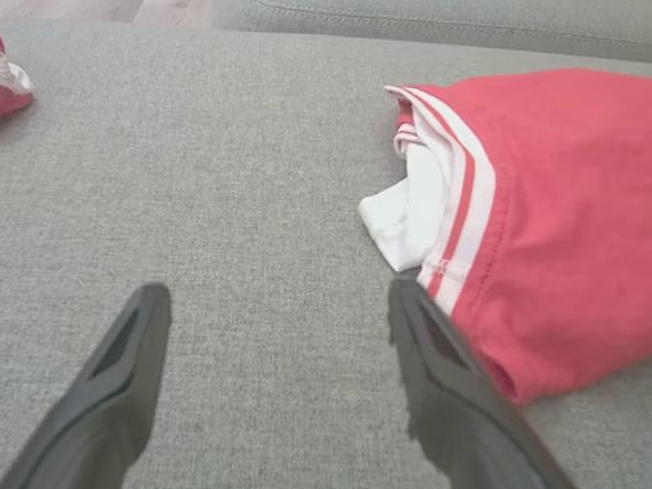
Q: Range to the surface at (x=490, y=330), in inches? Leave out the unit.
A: 7.1
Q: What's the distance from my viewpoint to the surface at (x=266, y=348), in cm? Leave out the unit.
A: 18.5
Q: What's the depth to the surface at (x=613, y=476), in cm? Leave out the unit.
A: 17.0
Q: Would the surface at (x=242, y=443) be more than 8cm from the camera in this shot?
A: yes
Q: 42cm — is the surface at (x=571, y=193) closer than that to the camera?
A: yes
